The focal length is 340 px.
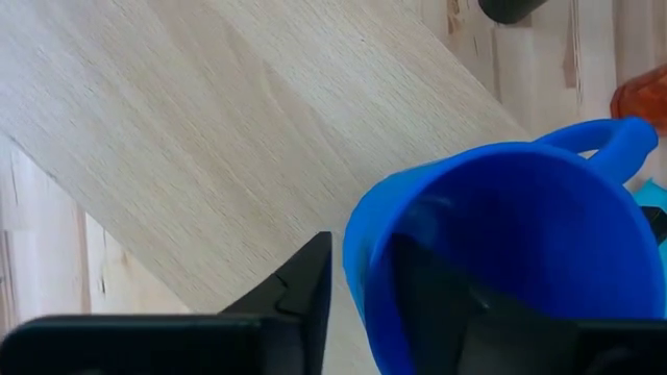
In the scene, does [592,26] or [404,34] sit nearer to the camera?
[404,34]

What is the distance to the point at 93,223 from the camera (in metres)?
0.31

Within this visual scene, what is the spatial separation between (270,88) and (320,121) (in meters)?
0.03

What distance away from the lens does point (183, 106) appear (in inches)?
6.69

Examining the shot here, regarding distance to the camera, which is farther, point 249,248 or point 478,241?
point 249,248

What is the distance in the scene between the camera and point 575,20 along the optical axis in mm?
339

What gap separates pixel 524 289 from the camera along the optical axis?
13.2 cm

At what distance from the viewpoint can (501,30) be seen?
0.33 m

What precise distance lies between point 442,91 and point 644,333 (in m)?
0.15

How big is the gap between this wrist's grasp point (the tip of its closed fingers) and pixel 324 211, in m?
0.06

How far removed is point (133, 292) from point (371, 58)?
0.29 metres

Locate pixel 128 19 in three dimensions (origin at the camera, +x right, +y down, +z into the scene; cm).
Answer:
(-10.4, -8.6, 16.8)

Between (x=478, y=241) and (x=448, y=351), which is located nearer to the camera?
(x=448, y=351)

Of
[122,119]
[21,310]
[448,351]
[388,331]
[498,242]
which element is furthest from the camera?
[21,310]

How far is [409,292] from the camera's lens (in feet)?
0.28

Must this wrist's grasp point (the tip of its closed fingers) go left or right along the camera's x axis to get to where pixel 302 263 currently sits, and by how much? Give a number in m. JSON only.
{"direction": "left", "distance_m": 0.018}

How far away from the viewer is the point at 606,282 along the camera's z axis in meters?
0.10

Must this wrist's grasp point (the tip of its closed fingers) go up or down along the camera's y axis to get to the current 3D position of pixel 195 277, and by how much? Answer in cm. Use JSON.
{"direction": "down", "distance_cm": 2.5}

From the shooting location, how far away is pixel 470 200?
0.486ft

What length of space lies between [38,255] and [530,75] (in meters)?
0.50

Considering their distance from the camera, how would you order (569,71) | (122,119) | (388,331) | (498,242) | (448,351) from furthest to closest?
(569,71), (122,119), (498,242), (388,331), (448,351)

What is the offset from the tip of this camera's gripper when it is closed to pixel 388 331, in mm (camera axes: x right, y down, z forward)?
(4, 18, -22)

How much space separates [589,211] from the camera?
101mm

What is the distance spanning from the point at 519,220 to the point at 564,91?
0.931ft

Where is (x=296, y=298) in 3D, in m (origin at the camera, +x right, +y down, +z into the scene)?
(-0.008, 0.021, 0.064)

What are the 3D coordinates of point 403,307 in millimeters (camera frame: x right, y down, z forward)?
(18, 32, 91)

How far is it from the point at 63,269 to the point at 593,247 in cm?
38.8
